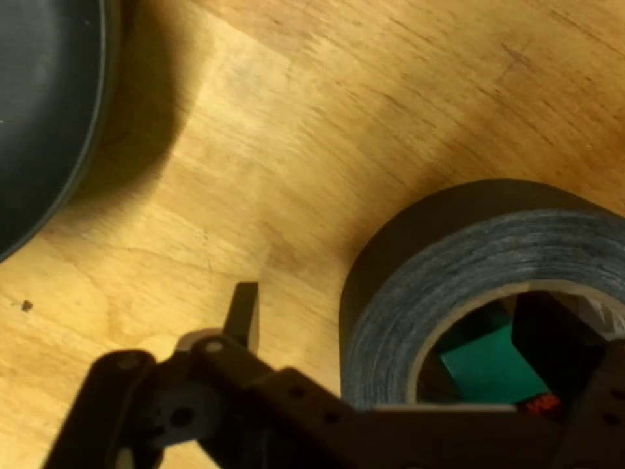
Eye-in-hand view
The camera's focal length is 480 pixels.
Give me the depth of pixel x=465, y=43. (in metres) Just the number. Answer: 0.176
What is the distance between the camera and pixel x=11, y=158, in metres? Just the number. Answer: 0.185
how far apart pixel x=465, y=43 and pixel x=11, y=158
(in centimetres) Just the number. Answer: 17.9
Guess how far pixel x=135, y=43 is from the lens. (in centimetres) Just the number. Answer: 18.0
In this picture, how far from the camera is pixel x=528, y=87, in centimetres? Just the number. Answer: 18.0
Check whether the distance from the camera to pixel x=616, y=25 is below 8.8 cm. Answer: no
